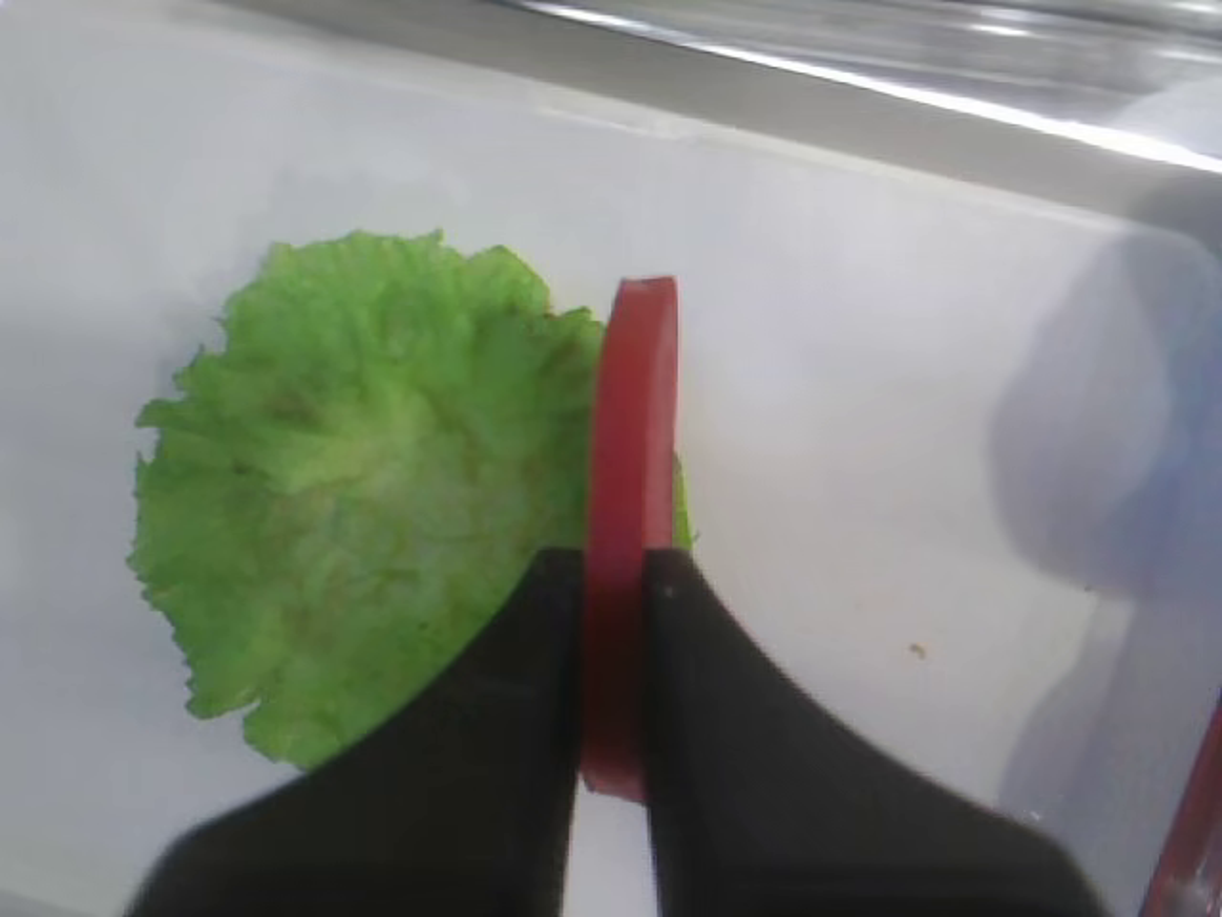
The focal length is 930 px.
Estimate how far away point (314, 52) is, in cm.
21.3
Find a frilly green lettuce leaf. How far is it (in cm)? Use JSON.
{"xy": [365, 554], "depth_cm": 22.9}
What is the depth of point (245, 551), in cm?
23.0
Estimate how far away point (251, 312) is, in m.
0.224
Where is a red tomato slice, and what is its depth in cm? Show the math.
Location: (634, 402)
Edge pixels: (615, 794), (643, 279)
Span in pixels = sqrt((643 - 615)^2 + (794 - 279)^2) = 516 px
Real span ≈ 6.9 cm
Depth = focal length * real span / span in pixels = 930 * 6.9 / 516 = 12.4 cm
